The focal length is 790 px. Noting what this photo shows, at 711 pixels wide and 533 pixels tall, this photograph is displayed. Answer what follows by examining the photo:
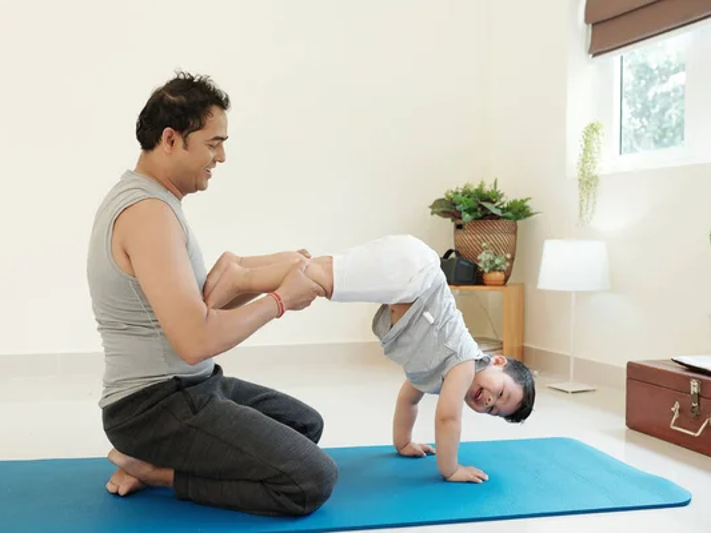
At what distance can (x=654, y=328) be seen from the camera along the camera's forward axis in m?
3.73

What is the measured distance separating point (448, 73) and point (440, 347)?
3.14 m

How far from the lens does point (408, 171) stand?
5112 mm

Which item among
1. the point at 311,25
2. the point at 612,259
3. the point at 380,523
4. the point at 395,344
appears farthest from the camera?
the point at 311,25

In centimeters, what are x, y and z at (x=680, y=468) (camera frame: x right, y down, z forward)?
(107, 66, 262)

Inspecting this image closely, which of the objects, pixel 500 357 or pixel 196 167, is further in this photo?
pixel 500 357

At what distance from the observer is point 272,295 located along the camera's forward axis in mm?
2124

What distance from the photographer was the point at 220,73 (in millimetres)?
4734

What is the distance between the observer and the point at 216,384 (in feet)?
7.60

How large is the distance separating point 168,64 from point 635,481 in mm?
3477

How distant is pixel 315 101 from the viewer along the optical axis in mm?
4915

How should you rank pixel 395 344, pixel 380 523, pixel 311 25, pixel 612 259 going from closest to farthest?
pixel 380 523, pixel 395 344, pixel 612 259, pixel 311 25

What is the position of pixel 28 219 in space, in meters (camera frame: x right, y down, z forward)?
(-1.83, -0.27, 4.43)

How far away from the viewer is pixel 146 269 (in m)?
1.95

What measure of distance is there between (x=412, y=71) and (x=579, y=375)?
2.19 m

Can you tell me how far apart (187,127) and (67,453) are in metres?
1.37

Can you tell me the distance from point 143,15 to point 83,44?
38cm

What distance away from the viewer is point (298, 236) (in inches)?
192

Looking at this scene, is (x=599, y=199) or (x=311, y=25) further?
(x=311, y=25)

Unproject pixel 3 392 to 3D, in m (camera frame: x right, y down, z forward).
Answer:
(-1.76, 0.63, 3.95)

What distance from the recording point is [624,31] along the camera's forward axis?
13.2ft

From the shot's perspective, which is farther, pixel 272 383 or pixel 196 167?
pixel 272 383

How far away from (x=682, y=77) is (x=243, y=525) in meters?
2.98
